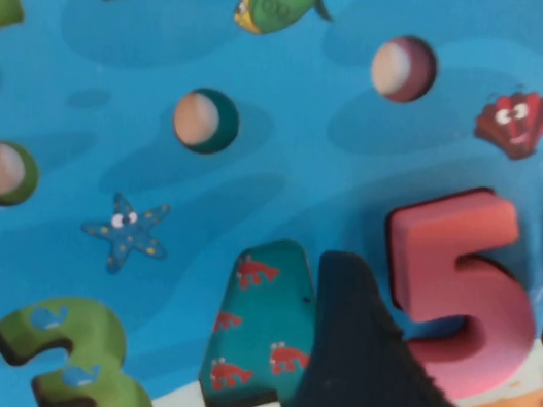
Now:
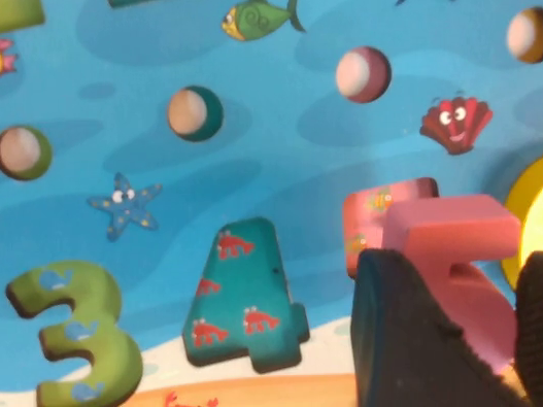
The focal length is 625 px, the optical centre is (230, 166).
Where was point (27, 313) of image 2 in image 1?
[17, 358]
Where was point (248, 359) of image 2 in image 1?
[277, 403]
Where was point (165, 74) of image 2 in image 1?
[169, 76]
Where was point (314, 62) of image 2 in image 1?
[346, 55]
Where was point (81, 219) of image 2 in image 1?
[76, 249]
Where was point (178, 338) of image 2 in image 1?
[195, 383]
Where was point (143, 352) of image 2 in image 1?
[155, 400]
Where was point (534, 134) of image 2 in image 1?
out of view
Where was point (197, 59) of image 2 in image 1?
[206, 56]
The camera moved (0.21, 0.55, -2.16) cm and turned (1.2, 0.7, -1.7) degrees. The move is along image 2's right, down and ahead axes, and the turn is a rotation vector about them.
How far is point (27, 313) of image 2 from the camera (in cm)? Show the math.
Same point in image 1: (17, 358)
Lens distortion: small
Corrected for the turn = (17, 358) rotated by (-1.2, -0.7, 1.7) degrees = (1, 367)
Shift in y = 367 - 313 = 54 px
Pixels from centre = 367 - 166 = 201 px
Depth = (focal length * move down - pixels from centre * move ahead) / shift = (625 * 0.55 - 201 * (-2.16)) / 54 = (343.75 - (-434.16)) / 54 = 777.91 / 54 = 14.4 cm
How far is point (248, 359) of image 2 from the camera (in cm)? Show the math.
Same point in image 1: (277, 403)
Lens distortion: small
Corrected for the turn = (277, 403) rotated by (-1.2, -0.7, 1.7) degrees = (262, 419)
Shift in y = 419 - 359 = 60 px
Pixels from centre = 419 - 166 = 253 px
Depth = (focal length * move down - pixels from centre * move ahead) / shift = (625 * 0.55 - 253 * (-2.16)) / 60 = (343.75 - (-546.48)) / 60 = 890.23 / 60 = 14.8 cm
